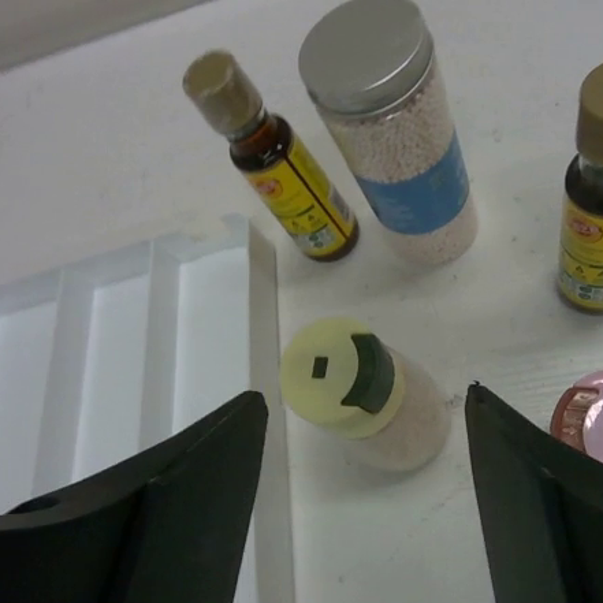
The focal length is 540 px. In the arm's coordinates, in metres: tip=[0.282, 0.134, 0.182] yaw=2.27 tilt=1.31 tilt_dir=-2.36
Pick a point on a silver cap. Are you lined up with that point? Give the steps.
Silver cap: at (367, 54)
Going straight down, the gripper lands at: (468, 485)
Gap right in the picture: about -0.002 m
Gap up in the picture: about 0.152 m
Picture right, in the arm's axes = (cos(yaw), sin(yaw)) = (cos(2.27), sin(2.27)) = (-0.644, 0.765)
Picture up, in the arm's axes = (-sin(yaw), cos(yaw)) = (-0.765, -0.644)
Move = gap right * picture right + gap up * picture up = -0.002 * (-0.644, 0.765) + 0.152 * (-0.765, -0.644) = (-0.115, -0.099) m
New position = tip + move = (0.282, 0.134) + (-0.115, -0.099) = (0.167, 0.035) m
Distance to move = sqrt((-0.115)^2 + (-0.099)^2) = 0.152 m
Lined up (within 0.02 m)? 0.152 >= 0.02, so no
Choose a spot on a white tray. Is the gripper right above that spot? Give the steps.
White tray: at (77, 365)
Going straight down, the gripper lands at: (468, 485)
Gap right in the picture: about -0.281 m
Gap up in the picture: about 0.101 m
Picture right, in the arm's axes = (cos(yaw), sin(yaw)) = (cos(2.27), sin(2.27)) = (-0.644, 0.765)
Picture up, in the arm's axes = (-sin(yaw), cos(yaw)) = (-0.765, -0.644)
Move = gap right * picture right + gap up * picture up = -0.281 * (-0.644, 0.765) + 0.101 * (-0.765, -0.644) = (0.104, -0.280) m
New position = tip + move = (0.282, 0.134) + (0.104, -0.280) = (0.386, -0.146) m
Distance to move = sqrt(0.104^2 + (-0.280)^2) = 0.299 m
Lined up (within 0.02 m)? 0.299 >= 0.02, so no
